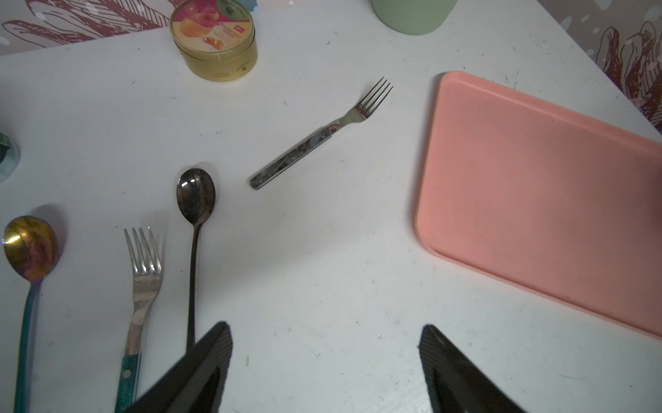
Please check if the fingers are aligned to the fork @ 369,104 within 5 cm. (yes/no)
No.
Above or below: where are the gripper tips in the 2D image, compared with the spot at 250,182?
Below.
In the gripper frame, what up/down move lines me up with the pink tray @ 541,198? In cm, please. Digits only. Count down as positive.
4.5
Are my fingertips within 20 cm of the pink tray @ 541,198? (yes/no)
No.
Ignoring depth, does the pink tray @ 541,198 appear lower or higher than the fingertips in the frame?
Higher.
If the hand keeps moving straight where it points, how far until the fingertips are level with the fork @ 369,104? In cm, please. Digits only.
28.5
